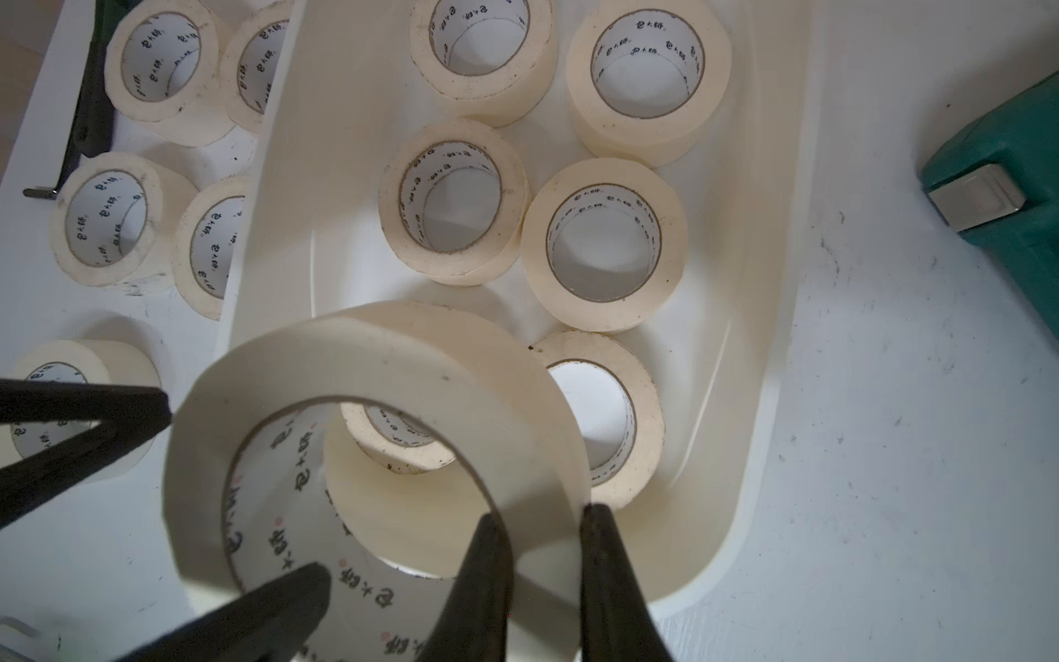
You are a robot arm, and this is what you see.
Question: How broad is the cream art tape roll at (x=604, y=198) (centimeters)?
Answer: 11.5 cm

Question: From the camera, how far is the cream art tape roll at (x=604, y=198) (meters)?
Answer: 0.287 m

